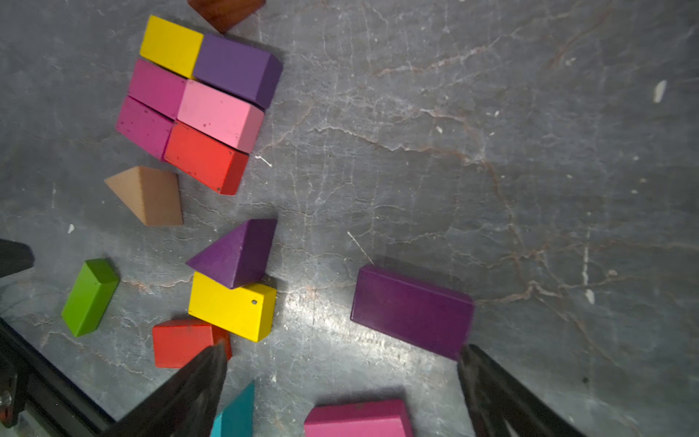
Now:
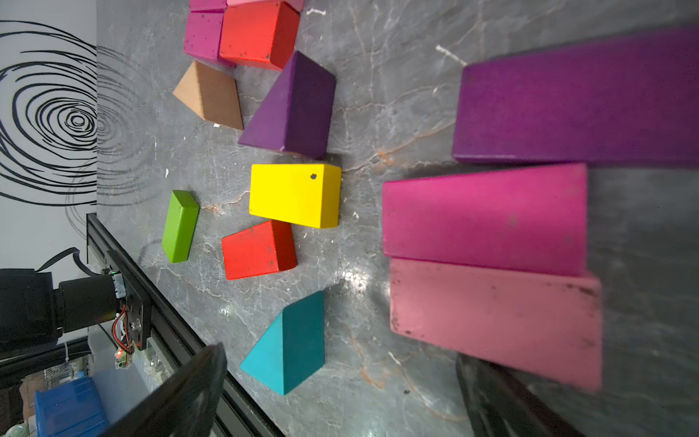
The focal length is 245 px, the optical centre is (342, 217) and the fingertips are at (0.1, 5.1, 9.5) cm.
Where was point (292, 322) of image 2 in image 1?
[228, 417]
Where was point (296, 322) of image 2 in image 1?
[232, 417]
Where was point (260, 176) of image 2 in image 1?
[202, 287]
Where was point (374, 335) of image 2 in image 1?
[293, 418]
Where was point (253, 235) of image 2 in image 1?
[190, 333]
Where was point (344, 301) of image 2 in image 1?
[272, 391]
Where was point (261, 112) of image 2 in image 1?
[214, 252]
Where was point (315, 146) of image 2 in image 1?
[256, 272]
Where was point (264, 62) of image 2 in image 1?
[214, 189]
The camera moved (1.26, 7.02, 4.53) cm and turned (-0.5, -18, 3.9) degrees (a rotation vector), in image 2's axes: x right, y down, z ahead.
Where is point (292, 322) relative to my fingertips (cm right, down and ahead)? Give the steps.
In image 1: (228, 417)
Lens distortion: small, but non-square pixels can throw off triangulation
Estimated depth ≈ 12.1 cm
Right of the camera ≈ -2.5 cm
Down from the camera ≈ 4.8 cm
Offset = (right, down, depth) - fingertips = (-2.5, 4.8, 12.1) - (0.1, 5.1, 9.5) = (-2.6, -0.3, 2.6) cm
Between the fingers? no
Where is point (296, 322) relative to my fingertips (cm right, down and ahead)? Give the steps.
In image 1: (232, 417)
Lens distortion: small, but non-square pixels can throw off triangulation
Estimated depth ≈ 12.4 cm
Right of the camera ≈ -2.3 cm
Down from the camera ≈ 5.0 cm
Offset = (right, down, depth) - fingertips = (-2.3, 5.0, 12.4) - (0.1, 5.1, 9.5) = (-2.4, -0.1, 2.9) cm
Between the fingers? no
